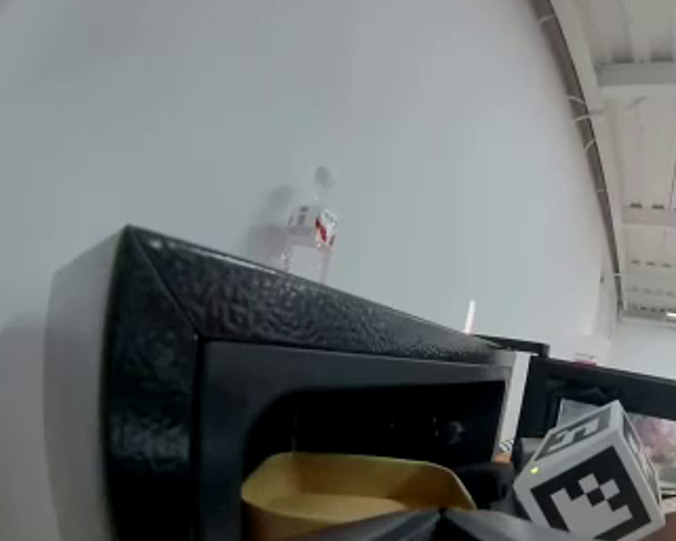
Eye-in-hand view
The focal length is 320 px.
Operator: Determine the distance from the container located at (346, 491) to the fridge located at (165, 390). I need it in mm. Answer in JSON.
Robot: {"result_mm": 247}
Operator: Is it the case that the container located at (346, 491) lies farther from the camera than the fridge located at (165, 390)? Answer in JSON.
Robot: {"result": true}
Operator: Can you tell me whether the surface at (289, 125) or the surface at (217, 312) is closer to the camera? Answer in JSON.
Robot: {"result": "surface at (217, 312)"}
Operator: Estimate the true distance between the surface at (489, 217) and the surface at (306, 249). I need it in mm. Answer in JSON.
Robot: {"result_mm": 733}
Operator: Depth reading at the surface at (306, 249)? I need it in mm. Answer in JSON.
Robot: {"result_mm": 470}
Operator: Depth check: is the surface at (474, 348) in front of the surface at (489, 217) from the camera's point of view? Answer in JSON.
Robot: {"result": true}
